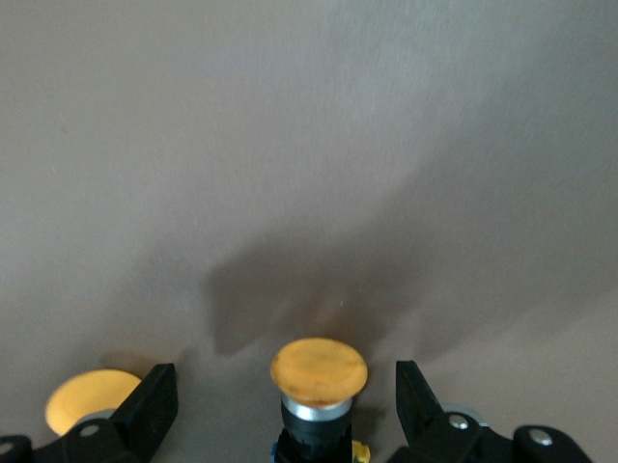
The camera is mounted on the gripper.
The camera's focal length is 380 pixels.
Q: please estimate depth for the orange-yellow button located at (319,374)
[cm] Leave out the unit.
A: 14.0
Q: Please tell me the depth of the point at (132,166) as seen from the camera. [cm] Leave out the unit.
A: 15.9
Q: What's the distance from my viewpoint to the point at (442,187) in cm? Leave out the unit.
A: 15.1
